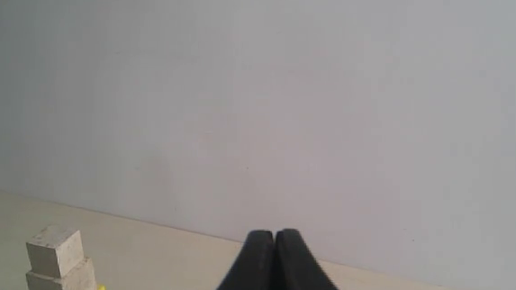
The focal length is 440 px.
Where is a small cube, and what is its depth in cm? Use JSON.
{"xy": [55, 250], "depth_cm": 47.5}
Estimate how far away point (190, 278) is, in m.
0.790
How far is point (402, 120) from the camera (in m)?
0.701
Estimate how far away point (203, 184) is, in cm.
87.7
